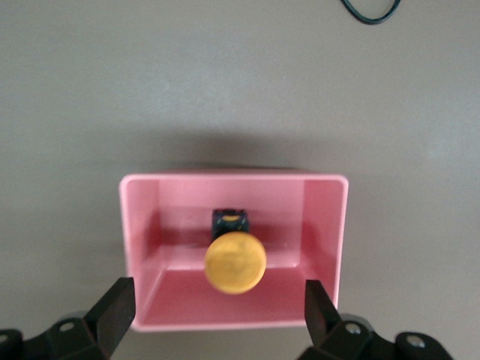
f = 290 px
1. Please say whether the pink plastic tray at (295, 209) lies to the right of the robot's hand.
yes
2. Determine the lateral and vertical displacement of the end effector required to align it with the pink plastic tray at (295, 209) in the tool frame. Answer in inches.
Go 2.4 inches to the right and 0.9 inches up.
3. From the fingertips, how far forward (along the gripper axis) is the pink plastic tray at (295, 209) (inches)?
About 4.0 inches.
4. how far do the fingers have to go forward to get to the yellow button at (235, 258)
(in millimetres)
About 17 millimetres along the axis.
